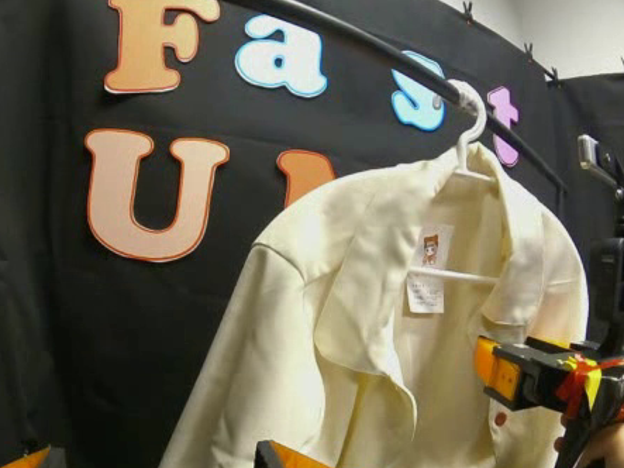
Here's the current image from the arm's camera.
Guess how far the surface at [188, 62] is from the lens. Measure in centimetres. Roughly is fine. 89 cm
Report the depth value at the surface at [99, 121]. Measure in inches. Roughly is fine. 33 in
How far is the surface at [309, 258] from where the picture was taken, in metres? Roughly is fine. 0.33 m
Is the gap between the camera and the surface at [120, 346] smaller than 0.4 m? no
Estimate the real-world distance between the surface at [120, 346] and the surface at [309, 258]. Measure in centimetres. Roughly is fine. 72 cm
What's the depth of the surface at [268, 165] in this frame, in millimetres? 936 mm
